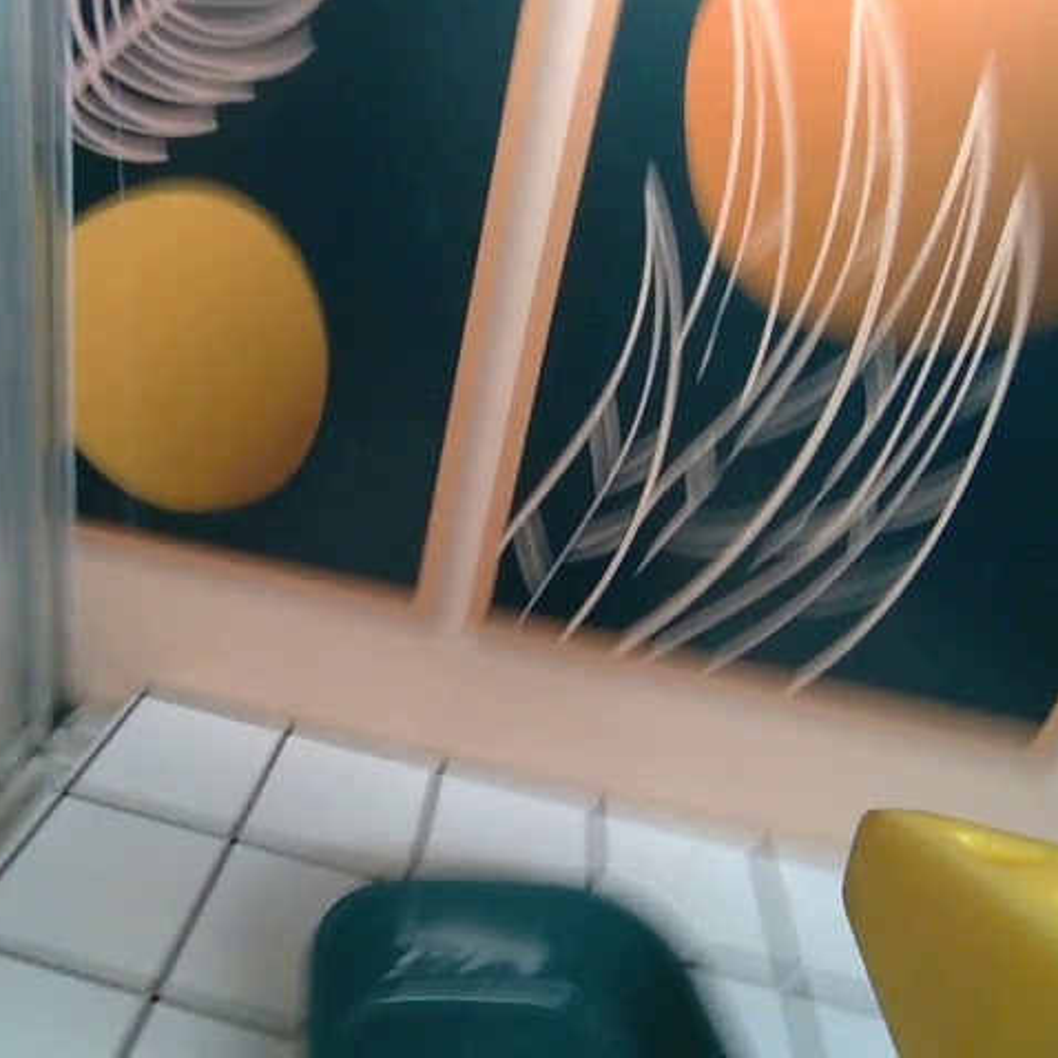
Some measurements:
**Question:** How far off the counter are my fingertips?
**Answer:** 294 millimeters

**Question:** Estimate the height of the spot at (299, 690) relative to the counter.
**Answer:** 31 millimeters

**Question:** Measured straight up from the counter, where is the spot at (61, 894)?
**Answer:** 0 millimeters

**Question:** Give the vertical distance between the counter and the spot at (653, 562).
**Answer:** 167 millimeters

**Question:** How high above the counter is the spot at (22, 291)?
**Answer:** 255 millimeters

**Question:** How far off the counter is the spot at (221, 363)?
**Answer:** 229 millimeters

